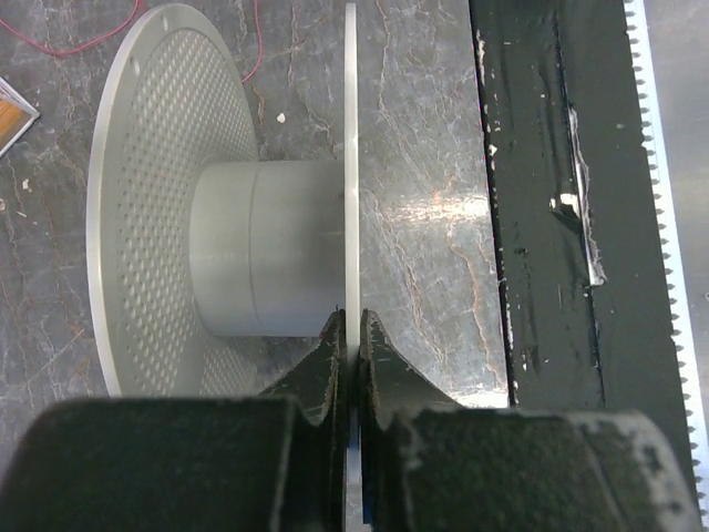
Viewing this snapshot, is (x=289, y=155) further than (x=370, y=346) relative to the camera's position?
Yes

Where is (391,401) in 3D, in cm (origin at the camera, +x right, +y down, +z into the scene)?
(0.5, 2.3, 7.6)

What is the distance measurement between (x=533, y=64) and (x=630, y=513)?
0.359 metres

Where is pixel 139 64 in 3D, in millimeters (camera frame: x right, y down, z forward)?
(-64, -58, 124)

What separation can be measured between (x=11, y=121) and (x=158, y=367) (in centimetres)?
30.4

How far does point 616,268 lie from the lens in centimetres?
30.6

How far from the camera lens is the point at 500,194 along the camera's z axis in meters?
0.317

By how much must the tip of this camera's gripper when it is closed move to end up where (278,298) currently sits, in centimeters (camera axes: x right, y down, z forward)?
(-3.0, -0.7, 2.3)

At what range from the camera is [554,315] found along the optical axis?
0.306 m

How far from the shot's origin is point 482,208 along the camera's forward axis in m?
0.317

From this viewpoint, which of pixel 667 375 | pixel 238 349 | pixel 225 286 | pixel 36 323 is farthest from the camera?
pixel 36 323

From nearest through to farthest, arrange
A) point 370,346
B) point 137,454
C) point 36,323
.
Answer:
point 137,454 → point 370,346 → point 36,323

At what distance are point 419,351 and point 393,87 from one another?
0.198 metres

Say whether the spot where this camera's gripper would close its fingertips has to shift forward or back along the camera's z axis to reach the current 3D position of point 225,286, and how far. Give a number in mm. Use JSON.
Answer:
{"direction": "forward", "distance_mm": 19}

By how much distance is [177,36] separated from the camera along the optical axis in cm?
14.9

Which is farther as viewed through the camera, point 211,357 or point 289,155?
point 289,155

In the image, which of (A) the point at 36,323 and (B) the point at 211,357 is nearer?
(B) the point at 211,357

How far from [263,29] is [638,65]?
0.287 m

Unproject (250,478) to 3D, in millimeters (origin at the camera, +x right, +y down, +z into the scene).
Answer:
(-8, 15, 30)

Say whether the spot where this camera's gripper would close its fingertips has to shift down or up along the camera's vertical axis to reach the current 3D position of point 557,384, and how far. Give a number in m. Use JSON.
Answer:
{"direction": "down", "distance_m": 0.062}

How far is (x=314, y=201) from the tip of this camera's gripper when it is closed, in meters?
0.053

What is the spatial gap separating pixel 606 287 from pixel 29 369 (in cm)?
42.2

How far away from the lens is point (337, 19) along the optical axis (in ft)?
1.099

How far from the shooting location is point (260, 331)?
0.187 metres

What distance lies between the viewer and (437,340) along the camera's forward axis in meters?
0.309

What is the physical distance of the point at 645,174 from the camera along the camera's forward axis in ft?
1.024

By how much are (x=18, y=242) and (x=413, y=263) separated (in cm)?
29.9
